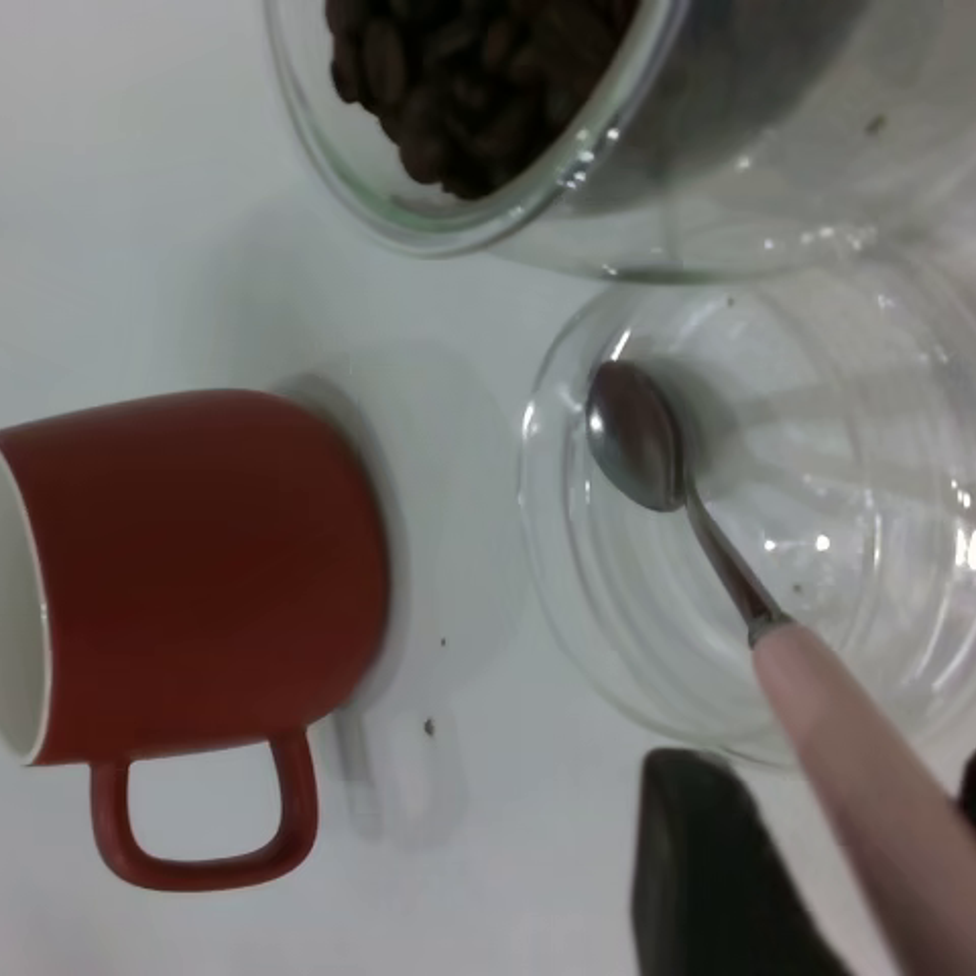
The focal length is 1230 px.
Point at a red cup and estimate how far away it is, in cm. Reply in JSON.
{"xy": [175, 570], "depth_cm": 27.1}
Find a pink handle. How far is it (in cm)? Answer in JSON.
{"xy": [934, 883], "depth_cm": 10.9}
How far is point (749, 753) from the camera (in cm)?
21.5
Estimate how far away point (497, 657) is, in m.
0.27
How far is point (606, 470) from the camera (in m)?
0.23
